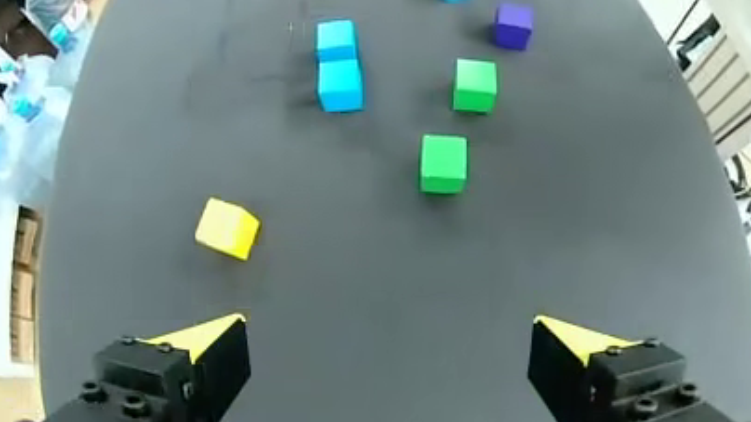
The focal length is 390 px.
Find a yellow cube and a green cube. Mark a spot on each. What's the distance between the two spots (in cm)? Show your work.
Yellow cube: at (227, 227), depth: about 25.0 cm
Green cube: at (441, 153), depth: about 26.3 cm
Offset across the image: about 15.4 cm
Depth offset = 26.3 - 25.0 = 1.3 cm
Straight-line distance = sqrt(offset across the image^2 + depth offset^2) = sqrt(15.4^2 + 1.3^2) = 15.5 cm
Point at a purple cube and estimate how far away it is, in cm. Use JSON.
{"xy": [515, 17], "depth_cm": 30.8}
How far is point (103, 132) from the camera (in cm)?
32.6
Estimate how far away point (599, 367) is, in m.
0.066
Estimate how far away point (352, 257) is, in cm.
26.9
